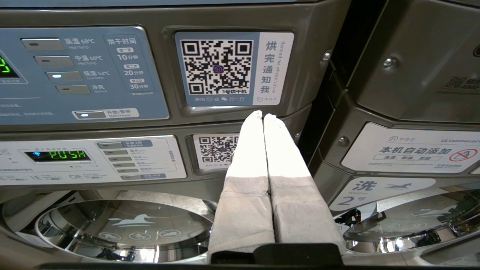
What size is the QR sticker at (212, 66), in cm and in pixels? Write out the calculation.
Physical size ≈ 6.0 cm
Endpoints: (184, 67), (251, 66)
Apparent size = √((251 − 184)² + (67 − 66)²) = 67 px
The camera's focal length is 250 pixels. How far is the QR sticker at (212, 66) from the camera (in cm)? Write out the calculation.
Distance from the camera = focal length × physical size / apparent size = 250 × 6.0 / 67 = 22.4 cm
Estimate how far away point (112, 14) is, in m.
0.179
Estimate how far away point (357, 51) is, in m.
0.277
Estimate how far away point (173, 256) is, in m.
0.719
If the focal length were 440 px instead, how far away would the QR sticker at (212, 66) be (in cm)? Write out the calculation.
Distance from the camera = focal length × physical size / apparent size = 440 × 6.0 / 67 = 39.4 cm
